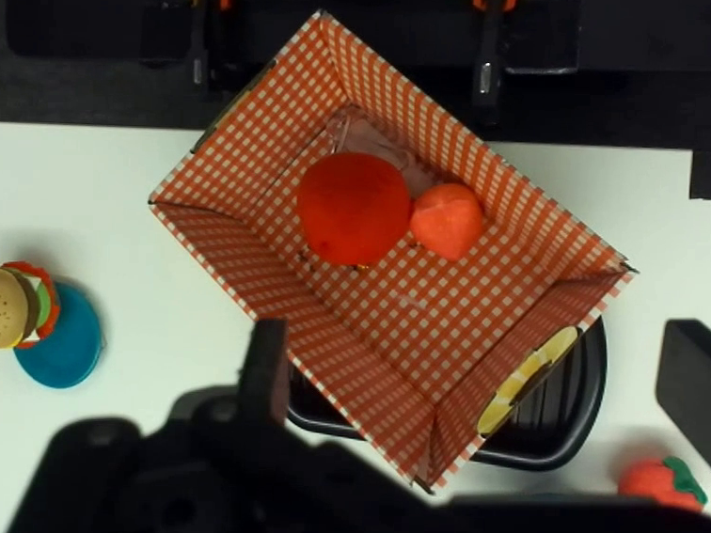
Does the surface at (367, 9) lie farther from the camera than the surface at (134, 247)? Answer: No.
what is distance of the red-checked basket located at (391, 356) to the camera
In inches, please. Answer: 20.5 in.
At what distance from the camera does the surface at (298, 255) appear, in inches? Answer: 21.6 in.
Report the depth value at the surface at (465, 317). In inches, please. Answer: 20.0 in.
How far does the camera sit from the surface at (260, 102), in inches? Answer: 19.0 in.
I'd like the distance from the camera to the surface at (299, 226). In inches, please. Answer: 21.6 in.
